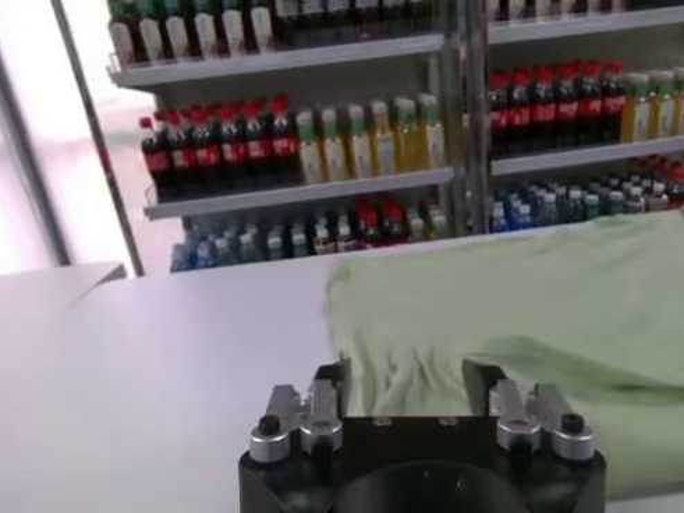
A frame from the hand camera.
Prompt: Is the spot at pixel x=431, y=365 nearer the camera than the spot at pixel x=46, y=49 is?
Response: Yep.

Prompt: Need depth of the spot at pixel x=53, y=38 from the camera.
Response: 168.8 cm.

Prompt: For this photo, is the spot at pixel x=191, y=286 or the spot at pixel x=351, y=159 closer to the camera?
Response: The spot at pixel x=191, y=286.

Prompt: What's the range from the camera to the spot at pixel x=252, y=329?
Response: 41.3 cm.

Prompt: Guess how far the spot at pixel x=18, y=403 is from the lens.
Response: 35.7 cm.

